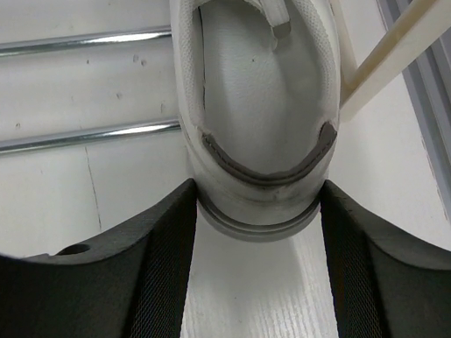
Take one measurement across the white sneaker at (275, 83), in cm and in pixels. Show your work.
Real size ≈ 5.8 cm
Edge pixels: (178, 89), (339, 80)
Size in the image = √((339 − 178)² + (89 − 80)²) = 161 px
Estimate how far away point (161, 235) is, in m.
0.093
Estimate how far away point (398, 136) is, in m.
0.229
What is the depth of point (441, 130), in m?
0.237
